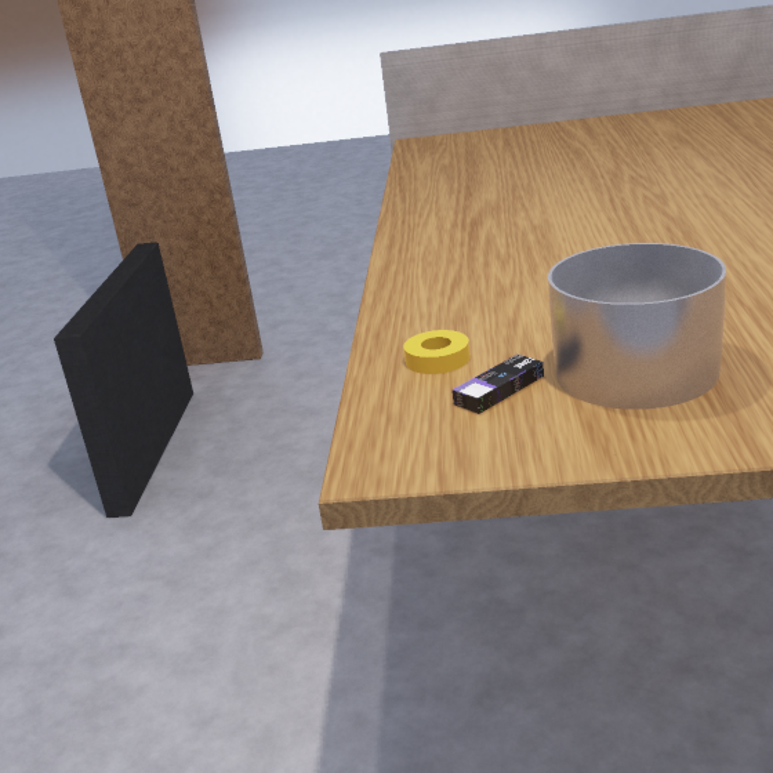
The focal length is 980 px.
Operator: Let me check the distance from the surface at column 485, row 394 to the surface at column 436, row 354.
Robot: 104 millimetres
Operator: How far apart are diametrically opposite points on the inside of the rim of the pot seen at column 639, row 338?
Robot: 152 millimetres
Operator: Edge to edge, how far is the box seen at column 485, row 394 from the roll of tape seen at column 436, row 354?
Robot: 52 millimetres
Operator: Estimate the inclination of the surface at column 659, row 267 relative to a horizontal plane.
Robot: 89°
